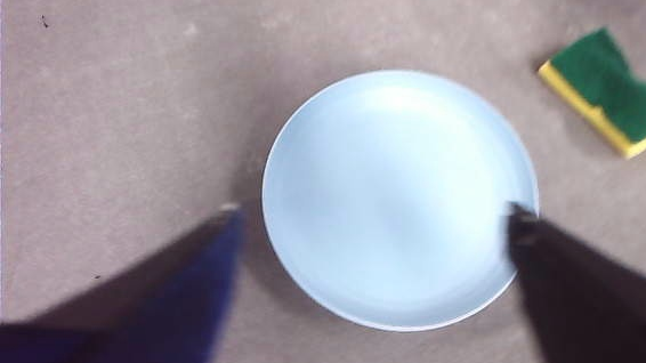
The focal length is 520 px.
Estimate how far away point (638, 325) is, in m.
0.06
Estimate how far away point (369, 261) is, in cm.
37.2
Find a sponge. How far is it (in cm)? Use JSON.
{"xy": [630, 110], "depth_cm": 40.8}
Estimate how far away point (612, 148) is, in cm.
43.1
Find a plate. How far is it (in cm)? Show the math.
Location: (394, 172)
Endpoints: (354, 321), (439, 78)
Apparent size = √((439 - 354)² + (321 - 78)²) = 257 px
Real size ≈ 20.1 cm
Distance from the camera = focal length · real size / apparent size = 520 · 20.1 / 257 = 40.7 cm
